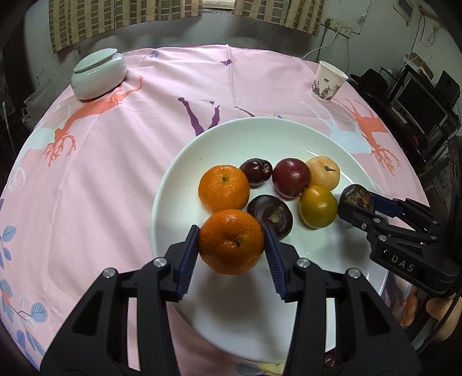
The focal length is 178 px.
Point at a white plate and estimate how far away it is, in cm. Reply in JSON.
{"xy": [173, 185], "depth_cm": 14.8}
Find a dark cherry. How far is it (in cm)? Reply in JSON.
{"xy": [256, 171], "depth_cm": 16.4}
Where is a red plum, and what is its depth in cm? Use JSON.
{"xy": [292, 178], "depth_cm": 15.9}
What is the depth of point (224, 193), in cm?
14.1
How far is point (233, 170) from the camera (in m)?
0.150
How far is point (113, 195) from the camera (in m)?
0.163
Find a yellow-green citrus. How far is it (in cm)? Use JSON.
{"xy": [318, 207], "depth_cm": 14.6}
